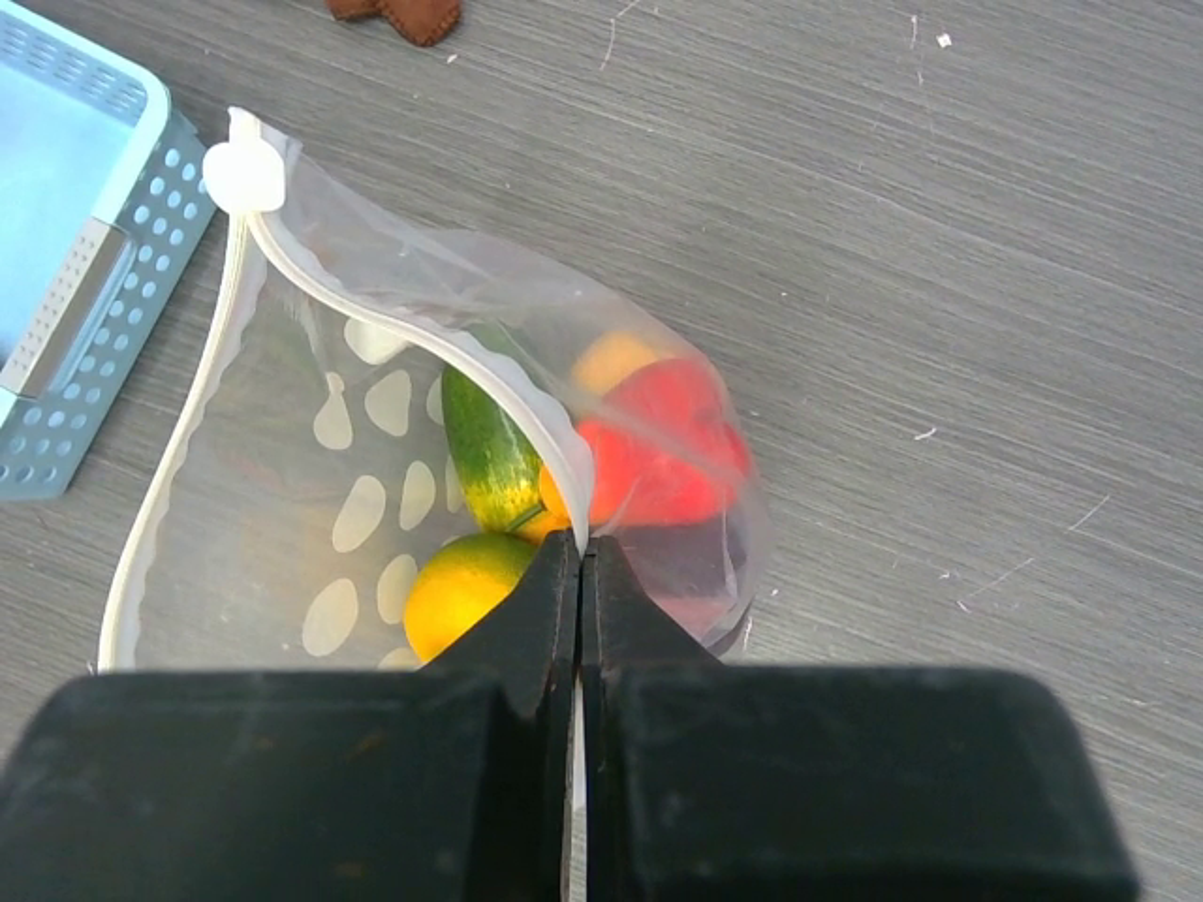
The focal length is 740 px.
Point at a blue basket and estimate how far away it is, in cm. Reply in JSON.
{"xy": [106, 207], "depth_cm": 30.4}
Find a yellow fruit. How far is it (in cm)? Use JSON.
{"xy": [474, 572], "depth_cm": 29.0}
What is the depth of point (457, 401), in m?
0.295
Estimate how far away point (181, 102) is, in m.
0.390
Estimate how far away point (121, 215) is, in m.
0.309
